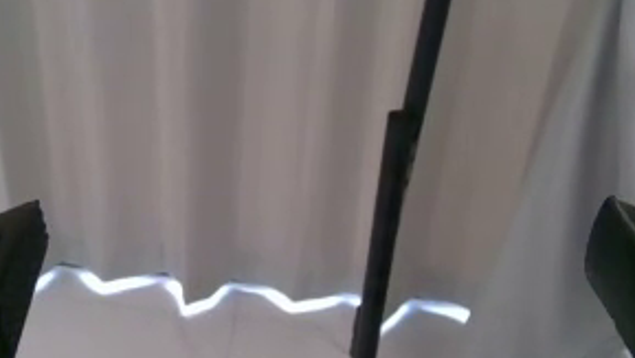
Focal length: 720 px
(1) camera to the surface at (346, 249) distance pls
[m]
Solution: Depth: 1.556 m.
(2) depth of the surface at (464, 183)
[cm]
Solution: Estimated at 148.4 cm.
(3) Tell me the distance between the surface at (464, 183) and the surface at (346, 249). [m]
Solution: Somewhere around 0.286 m.
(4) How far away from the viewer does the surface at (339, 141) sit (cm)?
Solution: It's roughly 143.4 cm from the lens.
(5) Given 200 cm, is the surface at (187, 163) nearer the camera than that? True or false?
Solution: true
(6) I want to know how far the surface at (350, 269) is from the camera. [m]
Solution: Close to 1.574 m.
